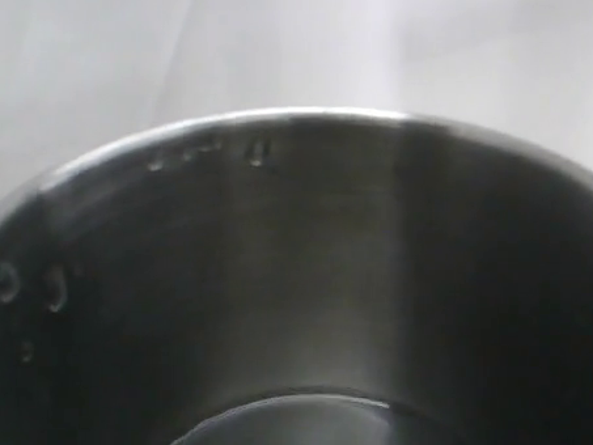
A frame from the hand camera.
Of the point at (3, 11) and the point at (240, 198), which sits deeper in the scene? point at (3, 11)
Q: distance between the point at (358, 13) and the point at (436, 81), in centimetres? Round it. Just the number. 6
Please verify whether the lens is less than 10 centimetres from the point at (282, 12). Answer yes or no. No.
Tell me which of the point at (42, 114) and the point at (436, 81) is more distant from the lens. point at (436, 81)
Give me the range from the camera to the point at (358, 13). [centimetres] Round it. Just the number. 26
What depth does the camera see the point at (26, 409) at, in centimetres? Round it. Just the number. 9
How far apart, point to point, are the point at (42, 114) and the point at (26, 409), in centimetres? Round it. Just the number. 15
